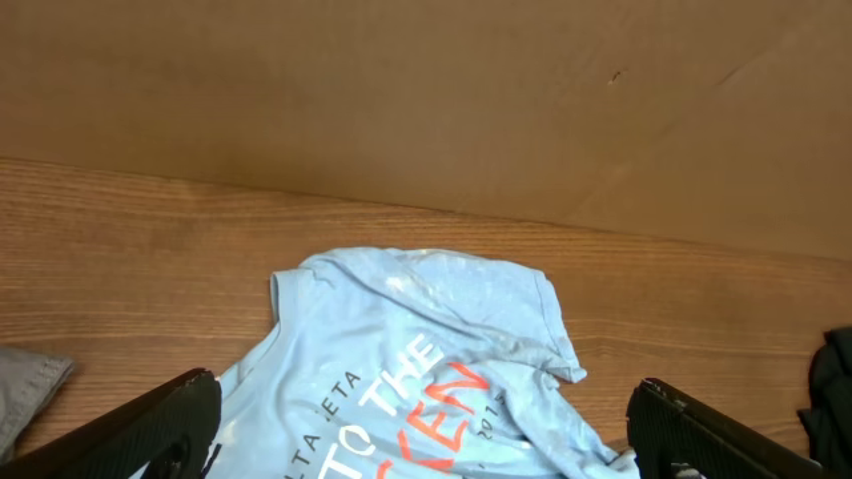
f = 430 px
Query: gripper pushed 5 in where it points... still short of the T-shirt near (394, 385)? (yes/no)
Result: Yes
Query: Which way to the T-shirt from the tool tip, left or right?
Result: Left
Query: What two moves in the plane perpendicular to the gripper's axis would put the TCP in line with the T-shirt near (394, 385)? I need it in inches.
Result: 1.2 in to the left; 9.0 in down
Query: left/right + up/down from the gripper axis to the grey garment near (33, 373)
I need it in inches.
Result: 10.1 in to the left; 5.0 in down
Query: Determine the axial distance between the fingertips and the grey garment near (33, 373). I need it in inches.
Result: 5.6 in
